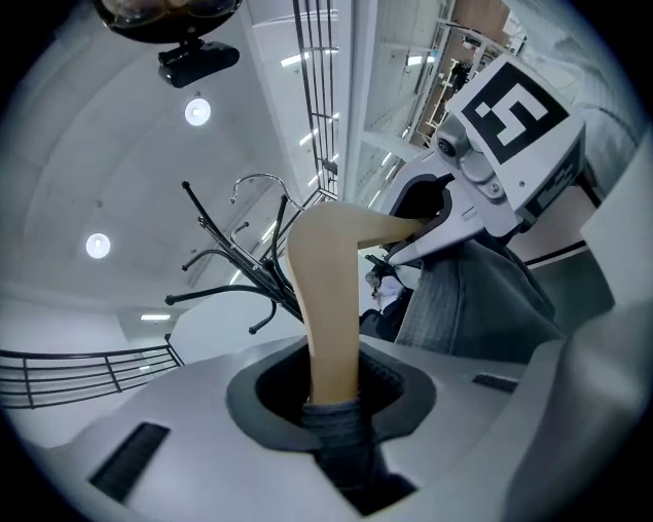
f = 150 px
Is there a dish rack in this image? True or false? False.
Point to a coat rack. (278, 283)
